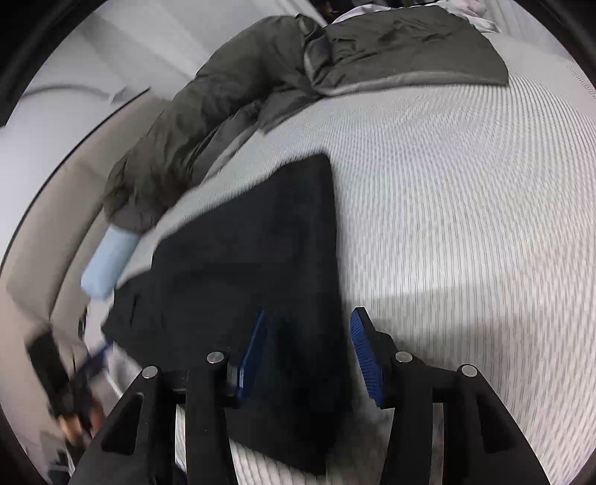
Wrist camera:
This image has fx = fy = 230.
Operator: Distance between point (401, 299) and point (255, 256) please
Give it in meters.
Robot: 0.129 m
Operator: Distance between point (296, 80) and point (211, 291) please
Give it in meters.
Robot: 0.551 m
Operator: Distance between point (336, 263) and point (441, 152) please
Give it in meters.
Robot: 0.156 m
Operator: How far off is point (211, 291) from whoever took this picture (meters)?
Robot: 0.210 m
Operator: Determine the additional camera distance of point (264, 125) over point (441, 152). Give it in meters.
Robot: 0.339 m
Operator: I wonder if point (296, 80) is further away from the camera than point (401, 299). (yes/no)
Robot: Yes
